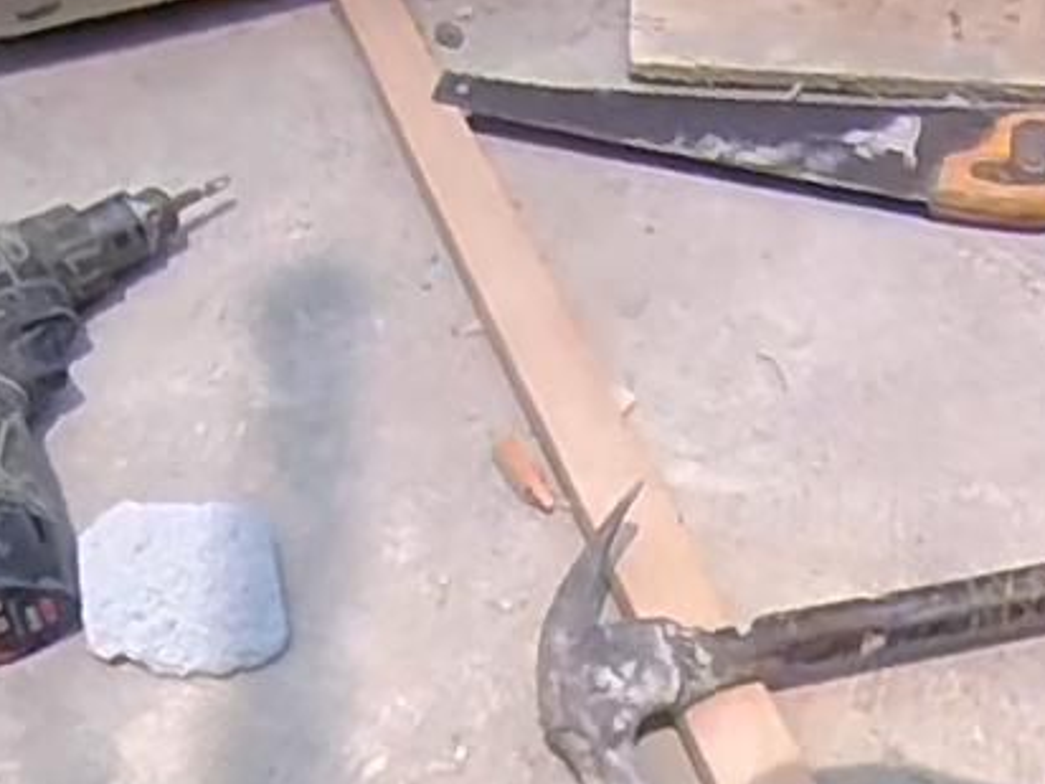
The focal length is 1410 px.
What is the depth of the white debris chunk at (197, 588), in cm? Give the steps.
Edge pixels: (79, 591), (284, 592)
True size: about 8.1 cm
Size in the image = sqrt((284 - 79)^2 + (592 - 591)^2) = 205 px
Depth = focal length * true size / size in the image = 1410 * 8.1 / 205 = 55.7 cm
